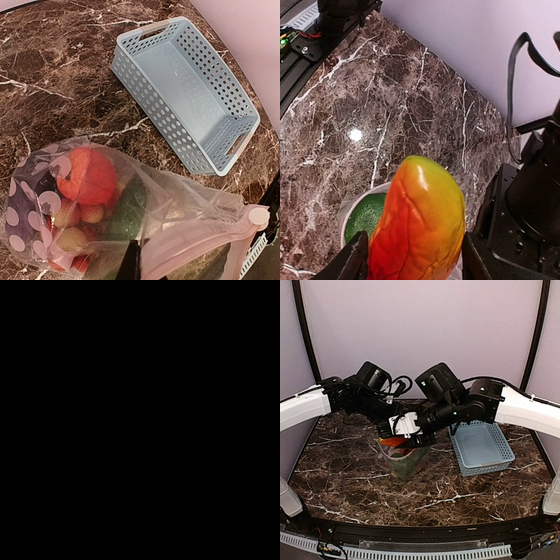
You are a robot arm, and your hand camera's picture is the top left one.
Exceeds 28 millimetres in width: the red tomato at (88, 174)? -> yes
